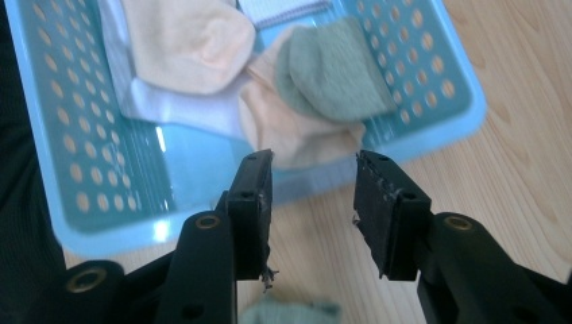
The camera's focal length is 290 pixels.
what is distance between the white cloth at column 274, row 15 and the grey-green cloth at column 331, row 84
The straight-line distance between the white cloth at column 274, row 15 and the grey-green cloth at column 331, row 84 is 0.079 meters.
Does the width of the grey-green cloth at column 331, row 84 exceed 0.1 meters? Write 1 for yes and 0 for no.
0
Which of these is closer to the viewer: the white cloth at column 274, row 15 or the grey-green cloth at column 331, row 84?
The white cloth at column 274, row 15 and the grey-green cloth at column 331, row 84 differ in depth, and the closer of them is the grey-green cloth.
